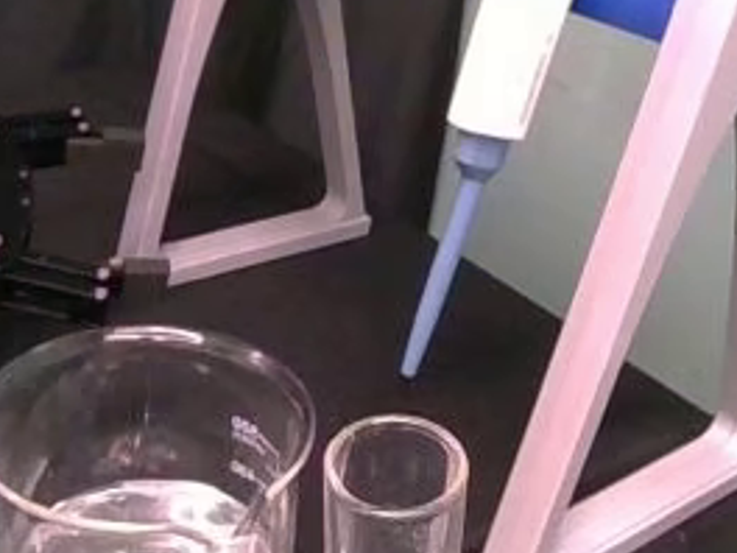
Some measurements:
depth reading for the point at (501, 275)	1.103 meters.
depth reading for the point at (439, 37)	1.030 meters.
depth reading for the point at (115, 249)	0.623 meters.
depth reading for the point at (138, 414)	0.343 meters.
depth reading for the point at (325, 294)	0.615 meters.
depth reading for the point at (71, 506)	0.344 meters.
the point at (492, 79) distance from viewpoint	0.374 meters.
